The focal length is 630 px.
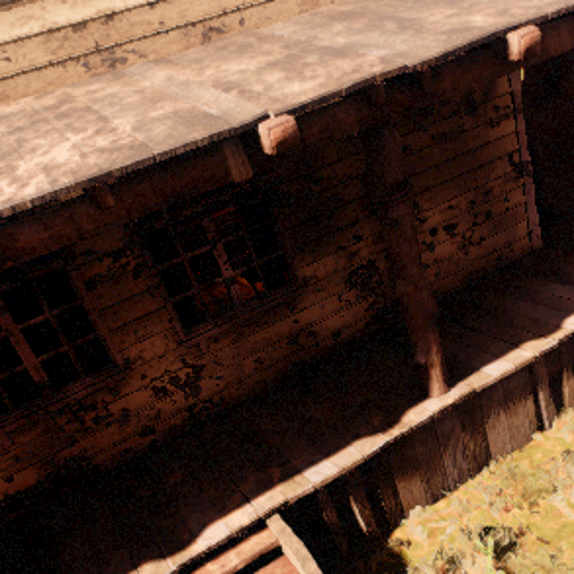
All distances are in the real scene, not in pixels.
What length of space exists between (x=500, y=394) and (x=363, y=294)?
2.04m

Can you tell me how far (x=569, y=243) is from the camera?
9.76m

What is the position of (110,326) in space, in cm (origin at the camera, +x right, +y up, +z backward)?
(-162, -42, -609)

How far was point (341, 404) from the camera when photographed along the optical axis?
597cm

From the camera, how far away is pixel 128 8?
5.81 m

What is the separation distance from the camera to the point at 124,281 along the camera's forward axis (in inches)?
240

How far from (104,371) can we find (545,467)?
4338mm

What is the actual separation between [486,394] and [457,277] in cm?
230

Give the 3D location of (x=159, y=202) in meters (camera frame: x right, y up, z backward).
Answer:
(-0.74, 0.46, -4.04)

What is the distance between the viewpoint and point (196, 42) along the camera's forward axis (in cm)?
606

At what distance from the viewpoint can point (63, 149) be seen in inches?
163

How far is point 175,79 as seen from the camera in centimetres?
516

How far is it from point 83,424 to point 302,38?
3.96m

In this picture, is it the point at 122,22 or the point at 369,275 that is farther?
the point at 369,275

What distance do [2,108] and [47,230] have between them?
2053 millimetres

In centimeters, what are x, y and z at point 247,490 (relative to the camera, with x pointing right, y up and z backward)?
(-32, -174, -514)

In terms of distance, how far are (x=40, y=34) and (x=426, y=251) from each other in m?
4.28

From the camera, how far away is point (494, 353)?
5.97 metres

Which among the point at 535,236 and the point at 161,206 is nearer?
the point at 161,206

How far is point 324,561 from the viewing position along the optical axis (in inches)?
213

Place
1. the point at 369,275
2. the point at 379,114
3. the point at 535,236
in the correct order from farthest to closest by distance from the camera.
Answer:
the point at 535,236 → the point at 369,275 → the point at 379,114

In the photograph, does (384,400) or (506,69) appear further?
(384,400)

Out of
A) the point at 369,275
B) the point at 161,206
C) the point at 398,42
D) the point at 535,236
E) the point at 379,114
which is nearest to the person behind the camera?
the point at 161,206
